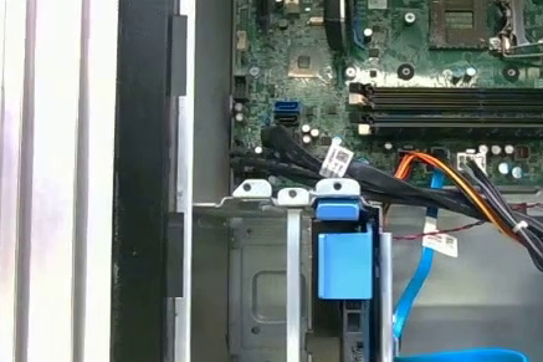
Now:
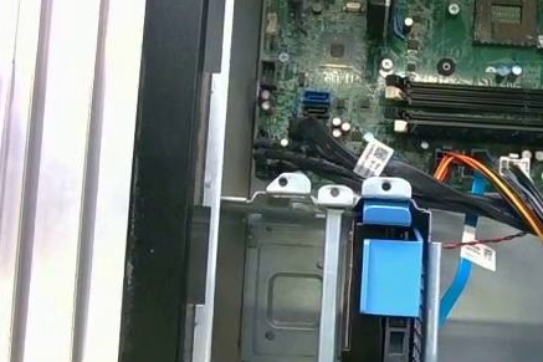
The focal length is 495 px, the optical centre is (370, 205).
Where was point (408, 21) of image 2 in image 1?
[367, 32]
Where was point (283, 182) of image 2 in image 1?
[247, 187]
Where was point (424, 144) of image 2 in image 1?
[388, 145]
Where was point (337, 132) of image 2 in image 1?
[307, 138]
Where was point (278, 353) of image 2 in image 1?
[265, 346]
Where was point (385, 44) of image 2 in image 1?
[348, 53]
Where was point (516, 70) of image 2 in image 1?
[470, 71]
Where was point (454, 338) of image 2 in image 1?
[427, 323]
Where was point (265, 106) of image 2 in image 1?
[239, 117]
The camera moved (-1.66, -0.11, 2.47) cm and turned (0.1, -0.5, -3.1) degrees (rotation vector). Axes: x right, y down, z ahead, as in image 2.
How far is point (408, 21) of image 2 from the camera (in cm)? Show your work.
In image 1: (367, 32)
Lens distortion: small
Without the rotation = (367, 32) rotated by (-0.1, 0.5, 3.1) degrees = (381, 33)
Parallax in x = 381 − 408 = -27 px
Pixels from centre = 381 − 370 = 11 px
Depth = (focal length × move right − pixels from centre × move ahead) / parallax = (495 × (-1.66) − 11 × 2.47) / (-27) = (-821.7 − 27.17) / (-27) = -848.87 / (-27) = 31.4 cm
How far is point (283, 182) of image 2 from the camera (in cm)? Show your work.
In image 1: (247, 187)
Lens distortion: small
Without the rotation = (247, 187) rotated by (-0.1, 0.5, 3.1) degrees = (253, 181)
Parallax in x = 253 − 283 = -30 px
Pixels from centre = 253 − 370 = -117 px
Depth = (focal length × move right − pixels from centre × move ahead) / parallax = (495 × (-1.66) − (-117) × 2.47) / (-30) = (-821.7 − (-288.99)) / (-30) = -532.71 / (-30) = 17.8 cm
